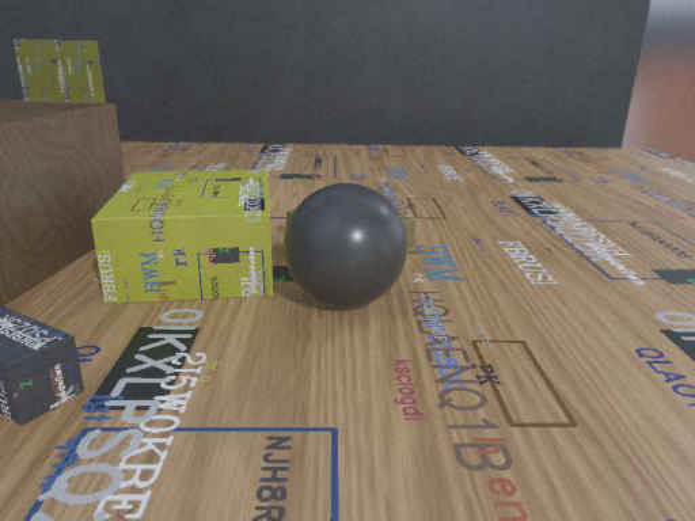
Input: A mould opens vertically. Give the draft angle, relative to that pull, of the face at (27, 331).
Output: About 90 deg.
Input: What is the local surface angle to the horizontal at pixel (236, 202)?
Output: About 0 deg.
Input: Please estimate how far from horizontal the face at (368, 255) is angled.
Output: About 78 deg.
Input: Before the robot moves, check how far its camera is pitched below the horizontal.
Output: About 22 deg.
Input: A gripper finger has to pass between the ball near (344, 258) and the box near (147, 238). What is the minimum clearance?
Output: About 0.8 centimeters.
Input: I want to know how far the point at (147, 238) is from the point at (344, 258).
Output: About 10.8 centimeters.
